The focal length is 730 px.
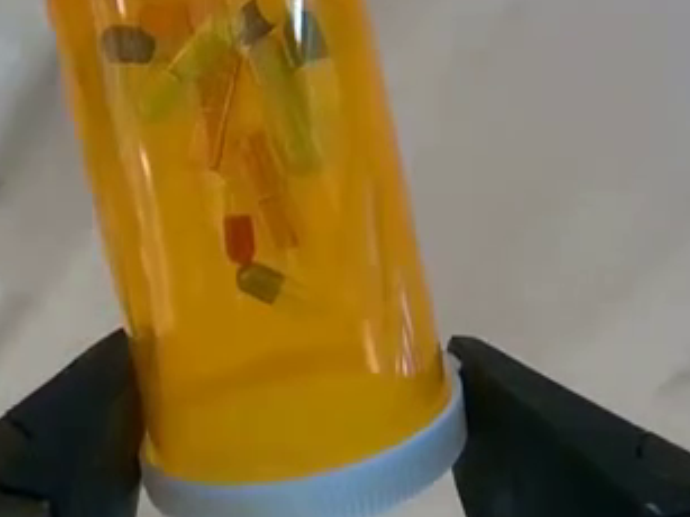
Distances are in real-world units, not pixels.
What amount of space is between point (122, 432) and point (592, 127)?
0.233m

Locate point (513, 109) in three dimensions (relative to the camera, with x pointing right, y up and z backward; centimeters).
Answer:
(5.7, 5.2, -26.0)

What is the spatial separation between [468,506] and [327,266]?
0.038 metres

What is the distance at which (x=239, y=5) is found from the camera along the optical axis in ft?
0.266

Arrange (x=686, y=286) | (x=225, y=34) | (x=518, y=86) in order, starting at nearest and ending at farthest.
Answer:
1. (x=225, y=34)
2. (x=518, y=86)
3. (x=686, y=286)

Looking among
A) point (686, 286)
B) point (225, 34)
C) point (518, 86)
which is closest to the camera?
point (225, 34)

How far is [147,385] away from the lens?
0.086 m

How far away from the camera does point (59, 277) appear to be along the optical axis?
26.8 centimetres

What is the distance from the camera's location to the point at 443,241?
0.927 ft

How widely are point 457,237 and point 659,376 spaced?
11.6 cm

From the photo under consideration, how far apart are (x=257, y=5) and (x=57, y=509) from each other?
5.7 cm

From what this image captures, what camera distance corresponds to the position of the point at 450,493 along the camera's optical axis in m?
0.350

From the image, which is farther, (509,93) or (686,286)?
(686,286)

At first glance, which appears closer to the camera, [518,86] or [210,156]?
[210,156]

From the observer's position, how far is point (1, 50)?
0.604 feet

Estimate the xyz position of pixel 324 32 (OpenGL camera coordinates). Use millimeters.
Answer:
(-3, 26, -85)

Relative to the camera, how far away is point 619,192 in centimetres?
28.2

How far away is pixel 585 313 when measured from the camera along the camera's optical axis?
1.009 feet

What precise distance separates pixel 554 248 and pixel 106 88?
9.20 inches

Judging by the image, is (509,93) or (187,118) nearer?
(187,118)

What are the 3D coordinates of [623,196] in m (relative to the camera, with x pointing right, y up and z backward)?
(0.101, 0.023, -0.283)

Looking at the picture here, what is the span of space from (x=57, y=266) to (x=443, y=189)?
0.484ft

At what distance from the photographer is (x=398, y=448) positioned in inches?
3.31
